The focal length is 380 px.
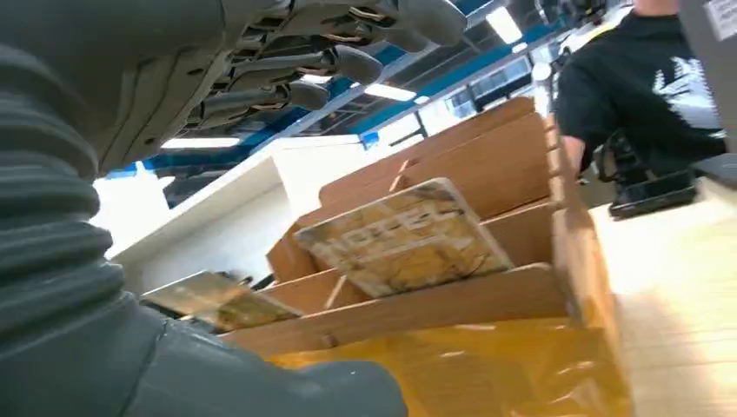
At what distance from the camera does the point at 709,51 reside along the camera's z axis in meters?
0.281

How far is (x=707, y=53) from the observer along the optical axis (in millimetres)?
282

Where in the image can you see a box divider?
(453, 300)
